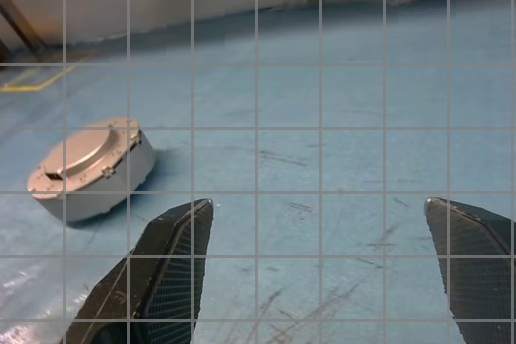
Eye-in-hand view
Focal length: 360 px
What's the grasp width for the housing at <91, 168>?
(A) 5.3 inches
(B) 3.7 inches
(B)
